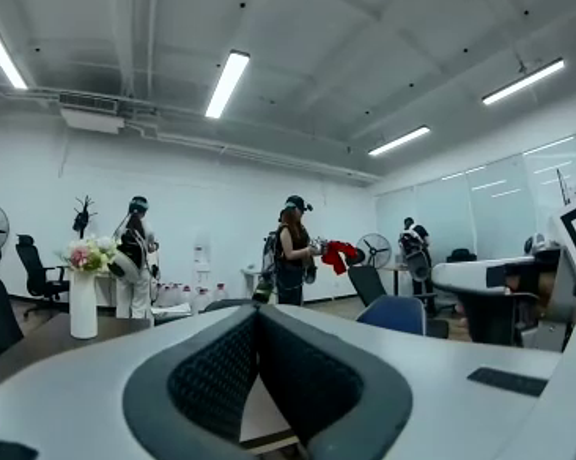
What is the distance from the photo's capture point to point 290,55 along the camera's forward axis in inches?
102.31

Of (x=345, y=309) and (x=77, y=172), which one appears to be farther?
(x=345, y=309)

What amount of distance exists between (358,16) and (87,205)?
423.4cm

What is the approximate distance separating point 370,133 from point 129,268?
479.7 centimetres

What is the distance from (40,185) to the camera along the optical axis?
222.1cm

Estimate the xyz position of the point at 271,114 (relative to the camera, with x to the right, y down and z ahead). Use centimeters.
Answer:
(-25.9, -207.0, 392.9)

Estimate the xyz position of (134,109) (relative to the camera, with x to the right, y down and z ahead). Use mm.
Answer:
(-2121, -1645, 2599)

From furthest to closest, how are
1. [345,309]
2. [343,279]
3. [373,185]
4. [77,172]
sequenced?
1. [373,185]
2. [343,279]
3. [345,309]
4. [77,172]

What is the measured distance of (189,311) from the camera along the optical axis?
2.809 ft

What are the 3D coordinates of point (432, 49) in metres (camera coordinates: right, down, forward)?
(2.084, -2.342, 2.502)

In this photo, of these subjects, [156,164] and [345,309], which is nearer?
[156,164]

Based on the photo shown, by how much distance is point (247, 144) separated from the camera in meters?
3.813

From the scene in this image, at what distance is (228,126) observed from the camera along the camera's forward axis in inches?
143.33

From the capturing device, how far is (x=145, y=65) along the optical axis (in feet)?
7.330

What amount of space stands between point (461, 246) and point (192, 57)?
493.9 cm

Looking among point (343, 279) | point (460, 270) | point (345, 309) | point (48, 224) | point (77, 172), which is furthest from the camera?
point (343, 279)

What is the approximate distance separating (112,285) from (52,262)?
2.937ft

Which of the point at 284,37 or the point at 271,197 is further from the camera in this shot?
the point at 271,197

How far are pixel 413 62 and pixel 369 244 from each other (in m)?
3.391

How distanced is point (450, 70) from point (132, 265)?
4.731m

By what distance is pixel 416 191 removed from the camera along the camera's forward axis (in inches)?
174.93

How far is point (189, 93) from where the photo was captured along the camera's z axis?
3021mm

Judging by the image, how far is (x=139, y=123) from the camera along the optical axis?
2.615m
